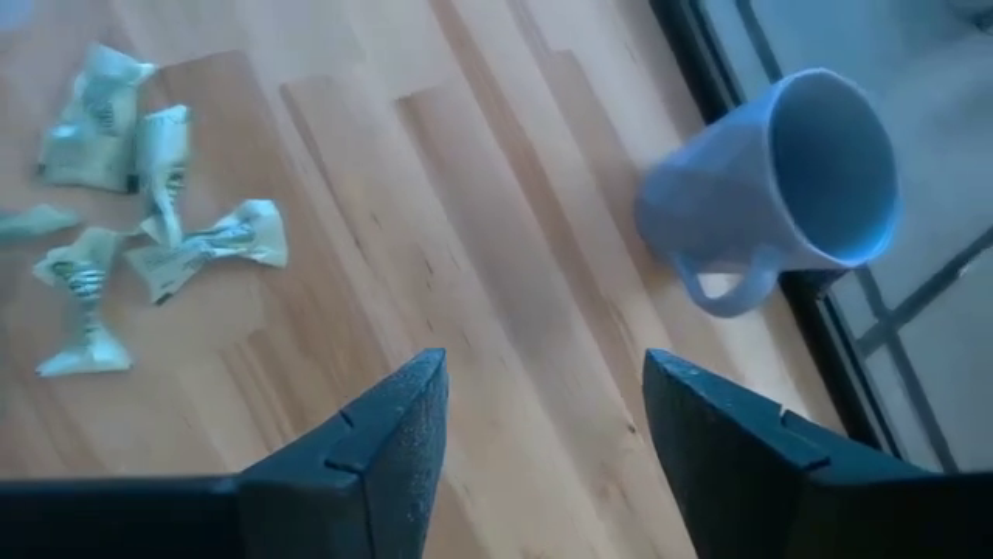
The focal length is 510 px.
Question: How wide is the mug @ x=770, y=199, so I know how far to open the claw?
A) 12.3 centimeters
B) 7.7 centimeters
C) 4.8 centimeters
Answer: B)

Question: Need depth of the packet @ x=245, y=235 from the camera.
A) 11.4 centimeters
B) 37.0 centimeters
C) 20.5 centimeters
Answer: C)

